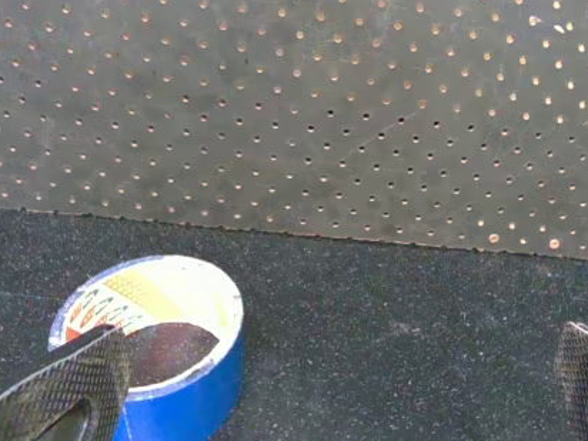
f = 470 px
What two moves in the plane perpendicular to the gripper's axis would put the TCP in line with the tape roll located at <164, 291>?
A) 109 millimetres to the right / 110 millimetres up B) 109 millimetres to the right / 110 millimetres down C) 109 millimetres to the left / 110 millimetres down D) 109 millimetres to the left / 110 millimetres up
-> C
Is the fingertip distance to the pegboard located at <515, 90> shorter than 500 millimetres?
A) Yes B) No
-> A
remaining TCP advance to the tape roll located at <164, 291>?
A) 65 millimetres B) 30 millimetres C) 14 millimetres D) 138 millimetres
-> D
